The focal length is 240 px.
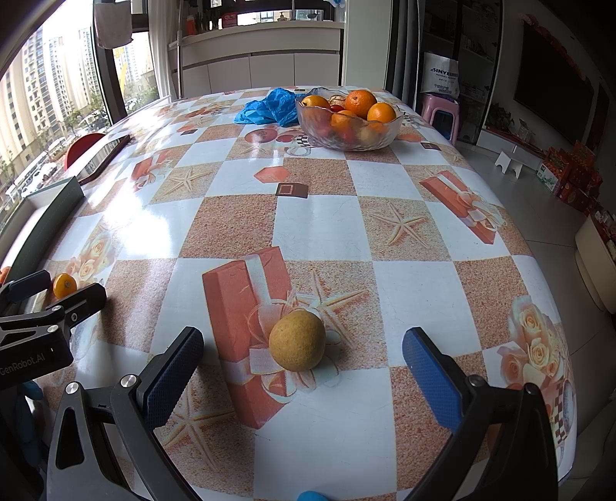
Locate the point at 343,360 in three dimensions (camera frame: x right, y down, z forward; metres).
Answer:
(0.020, 0.047, 0.108)

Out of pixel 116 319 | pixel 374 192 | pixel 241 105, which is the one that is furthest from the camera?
pixel 241 105

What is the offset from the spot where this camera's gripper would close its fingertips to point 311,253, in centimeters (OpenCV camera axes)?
(0.5, -4.3, 1.9)

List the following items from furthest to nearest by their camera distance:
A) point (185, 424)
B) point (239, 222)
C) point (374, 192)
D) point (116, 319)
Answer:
1. point (374, 192)
2. point (239, 222)
3. point (116, 319)
4. point (185, 424)

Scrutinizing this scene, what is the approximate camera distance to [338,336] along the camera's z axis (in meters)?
0.115

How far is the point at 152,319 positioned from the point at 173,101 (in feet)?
5.407

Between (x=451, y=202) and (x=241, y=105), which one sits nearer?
(x=451, y=202)

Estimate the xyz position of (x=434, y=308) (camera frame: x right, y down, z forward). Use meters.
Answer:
(0.078, 0.027, 0.123)

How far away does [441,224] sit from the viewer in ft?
0.543

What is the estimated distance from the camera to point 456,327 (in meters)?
0.114

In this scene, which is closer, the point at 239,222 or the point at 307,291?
the point at 307,291

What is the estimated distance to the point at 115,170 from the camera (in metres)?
0.248

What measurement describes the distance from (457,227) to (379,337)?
122mm

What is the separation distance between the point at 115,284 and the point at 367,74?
156.6 cm

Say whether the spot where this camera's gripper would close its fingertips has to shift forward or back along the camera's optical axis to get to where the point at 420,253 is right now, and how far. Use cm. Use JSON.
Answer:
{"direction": "forward", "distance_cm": 1.9}

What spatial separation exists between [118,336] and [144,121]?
1.881 ft

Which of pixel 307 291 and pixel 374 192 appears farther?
pixel 374 192

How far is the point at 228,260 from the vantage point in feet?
0.473

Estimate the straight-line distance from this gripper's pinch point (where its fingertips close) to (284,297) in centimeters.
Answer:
2.1

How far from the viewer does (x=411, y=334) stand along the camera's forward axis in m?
0.101

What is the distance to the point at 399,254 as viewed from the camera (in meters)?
0.148

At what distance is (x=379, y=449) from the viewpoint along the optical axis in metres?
0.079

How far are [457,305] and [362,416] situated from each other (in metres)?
0.088

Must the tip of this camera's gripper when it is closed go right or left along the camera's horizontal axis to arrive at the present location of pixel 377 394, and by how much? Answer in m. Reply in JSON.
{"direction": "right", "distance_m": 0.035}

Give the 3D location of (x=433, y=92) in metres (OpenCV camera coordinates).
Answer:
(0.858, -1.121, 1.069)

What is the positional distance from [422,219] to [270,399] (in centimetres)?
16.4

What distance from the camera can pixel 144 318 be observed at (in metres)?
0.117
